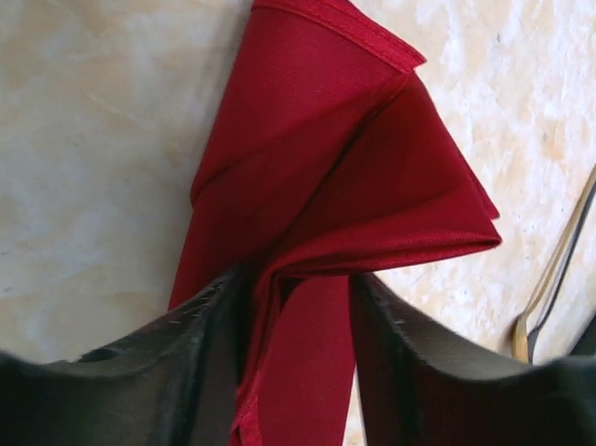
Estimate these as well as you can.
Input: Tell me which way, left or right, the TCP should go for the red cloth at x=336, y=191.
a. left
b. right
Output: b
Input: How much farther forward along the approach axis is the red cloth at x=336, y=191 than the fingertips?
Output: 0.5 inches
